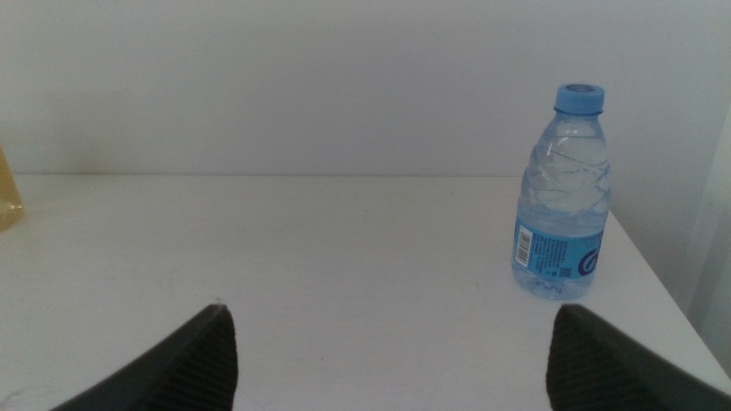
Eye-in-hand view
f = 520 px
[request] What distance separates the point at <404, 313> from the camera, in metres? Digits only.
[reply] 0.410
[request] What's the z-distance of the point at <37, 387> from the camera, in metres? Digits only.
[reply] 0.346
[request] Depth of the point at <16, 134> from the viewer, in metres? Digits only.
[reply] 0.667
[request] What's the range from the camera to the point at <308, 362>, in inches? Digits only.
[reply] 14.3
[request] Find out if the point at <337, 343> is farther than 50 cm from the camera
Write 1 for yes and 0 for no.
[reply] 0
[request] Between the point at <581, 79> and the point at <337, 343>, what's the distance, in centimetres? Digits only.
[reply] 40.7
